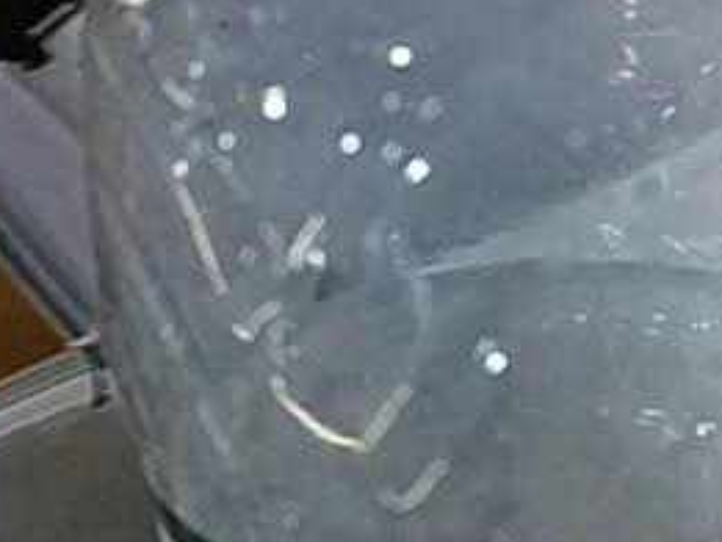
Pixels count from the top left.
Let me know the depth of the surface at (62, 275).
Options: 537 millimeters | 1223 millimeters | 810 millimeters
810 millimeters
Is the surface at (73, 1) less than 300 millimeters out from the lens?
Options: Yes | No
No
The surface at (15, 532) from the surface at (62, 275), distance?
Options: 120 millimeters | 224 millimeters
224 millimeters
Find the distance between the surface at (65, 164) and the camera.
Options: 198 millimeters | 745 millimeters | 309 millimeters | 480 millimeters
745 millimeters
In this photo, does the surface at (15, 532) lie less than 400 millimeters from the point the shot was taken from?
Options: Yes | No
No
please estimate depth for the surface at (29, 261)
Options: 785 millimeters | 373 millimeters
785 millimeters
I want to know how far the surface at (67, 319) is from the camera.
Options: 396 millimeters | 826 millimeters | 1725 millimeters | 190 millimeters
826 millimeters
